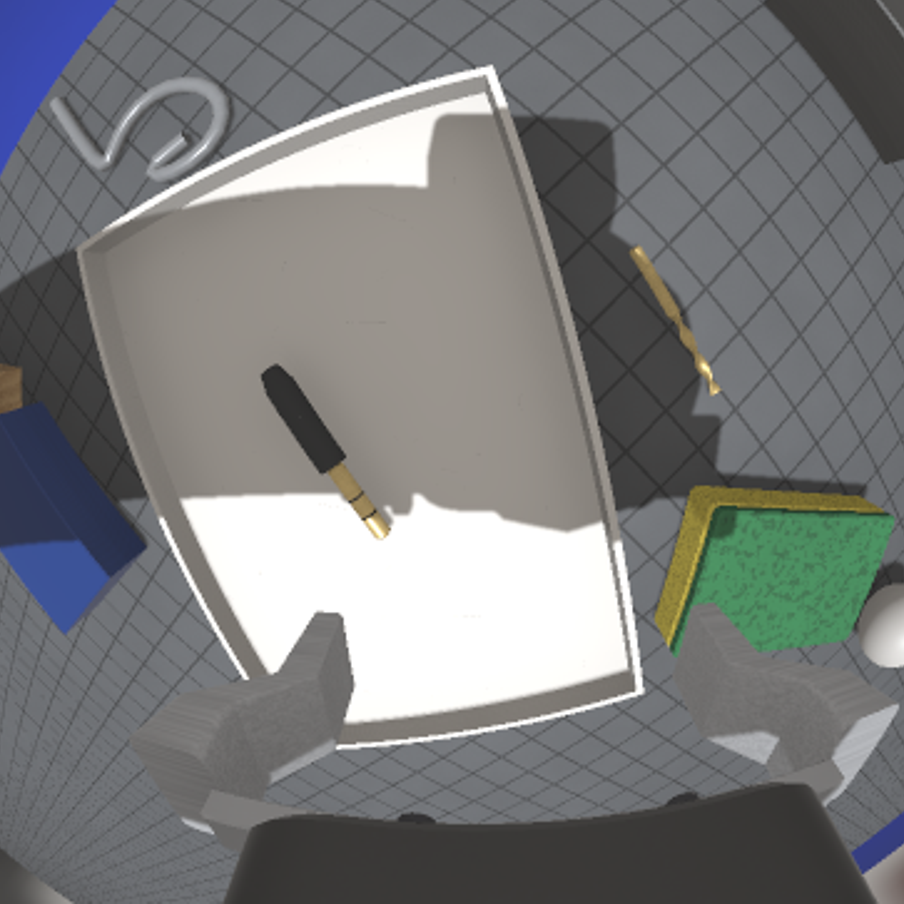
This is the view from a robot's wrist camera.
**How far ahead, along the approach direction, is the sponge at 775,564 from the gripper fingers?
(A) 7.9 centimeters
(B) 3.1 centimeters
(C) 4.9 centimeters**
C

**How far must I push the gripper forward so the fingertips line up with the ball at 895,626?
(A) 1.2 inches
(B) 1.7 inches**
B

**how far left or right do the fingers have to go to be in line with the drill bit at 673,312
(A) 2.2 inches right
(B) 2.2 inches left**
A

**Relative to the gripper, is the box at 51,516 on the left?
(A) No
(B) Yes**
B

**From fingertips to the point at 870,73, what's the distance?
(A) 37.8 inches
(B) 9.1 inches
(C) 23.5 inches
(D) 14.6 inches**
B

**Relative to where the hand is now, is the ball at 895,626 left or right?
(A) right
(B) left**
A

